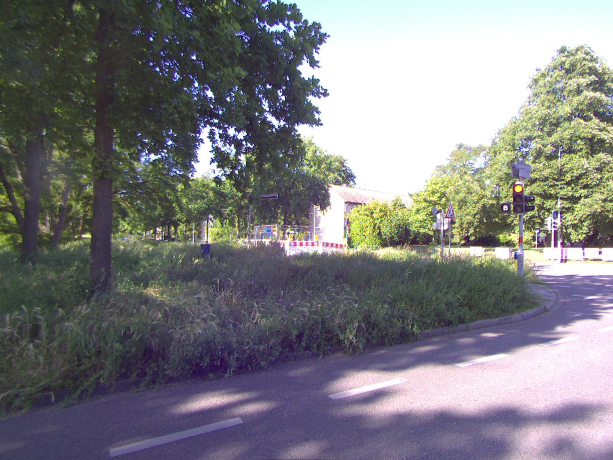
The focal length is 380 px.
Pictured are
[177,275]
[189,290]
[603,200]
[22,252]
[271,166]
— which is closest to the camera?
[189,290]

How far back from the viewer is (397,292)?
21.6ft

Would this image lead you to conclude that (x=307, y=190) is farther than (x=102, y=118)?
Yes

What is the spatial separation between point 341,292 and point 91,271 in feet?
13.3

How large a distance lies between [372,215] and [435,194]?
998 cm

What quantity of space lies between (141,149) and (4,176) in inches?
741

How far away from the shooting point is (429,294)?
20.6 feet

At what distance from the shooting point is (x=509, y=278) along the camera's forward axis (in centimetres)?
845

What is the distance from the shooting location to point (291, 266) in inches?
342

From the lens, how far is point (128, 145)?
816cm

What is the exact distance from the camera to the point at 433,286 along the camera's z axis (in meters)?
7.36

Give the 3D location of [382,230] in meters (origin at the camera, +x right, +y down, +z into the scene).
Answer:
(9.38, 0.02, 46.91)

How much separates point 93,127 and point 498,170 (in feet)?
103

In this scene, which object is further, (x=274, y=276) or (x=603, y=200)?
(x=603, y=200)

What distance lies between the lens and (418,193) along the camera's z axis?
133 feet

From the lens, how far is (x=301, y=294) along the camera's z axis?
7.14m

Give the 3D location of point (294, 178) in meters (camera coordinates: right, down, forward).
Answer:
(-1.09, -4.25, 32.23)

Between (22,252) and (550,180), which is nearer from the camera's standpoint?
(22,252)

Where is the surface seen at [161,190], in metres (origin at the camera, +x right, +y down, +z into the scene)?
(-11.86, -3.13, 30.82)

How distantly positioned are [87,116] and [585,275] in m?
18.6

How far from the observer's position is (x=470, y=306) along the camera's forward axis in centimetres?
730

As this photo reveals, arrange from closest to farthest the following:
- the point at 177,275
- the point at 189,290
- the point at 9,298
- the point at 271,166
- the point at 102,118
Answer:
the point at 9,298 → the point at 102,118 → the point at 189,290 → the point at 271,166 → the point at 177,275

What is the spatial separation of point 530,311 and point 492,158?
26.8 m
